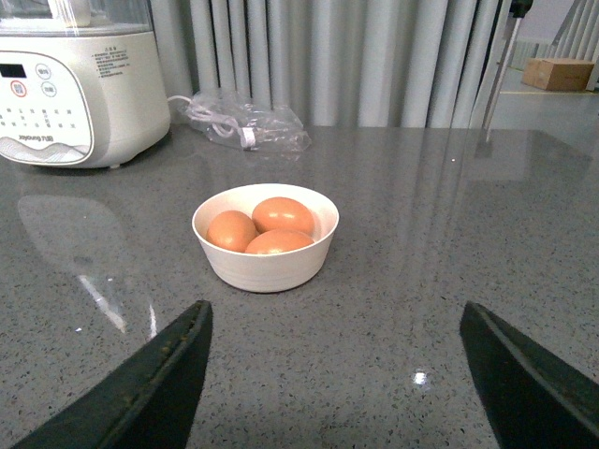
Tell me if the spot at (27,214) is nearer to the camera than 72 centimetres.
Yes

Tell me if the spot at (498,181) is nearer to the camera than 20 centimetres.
No

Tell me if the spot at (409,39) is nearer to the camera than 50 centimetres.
No

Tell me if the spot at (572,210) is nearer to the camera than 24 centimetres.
No

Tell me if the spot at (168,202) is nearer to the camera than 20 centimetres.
No

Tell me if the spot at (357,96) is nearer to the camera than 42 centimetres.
No

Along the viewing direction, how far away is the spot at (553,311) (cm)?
I'd estimate 27.7 centimetres.

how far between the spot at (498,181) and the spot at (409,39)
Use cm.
Around 32.1 centimetres, point to point.

